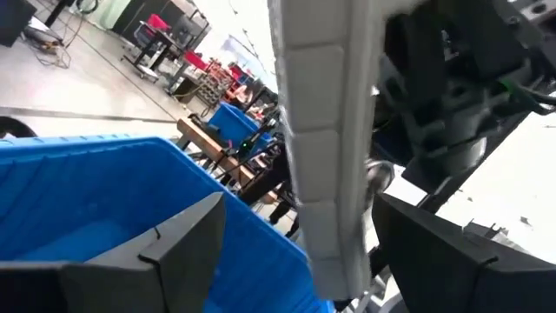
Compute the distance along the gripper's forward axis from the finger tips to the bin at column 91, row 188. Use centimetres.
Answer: 28.8
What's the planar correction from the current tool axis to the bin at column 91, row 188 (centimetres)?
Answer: 29.9 to the left, then 13.2 down
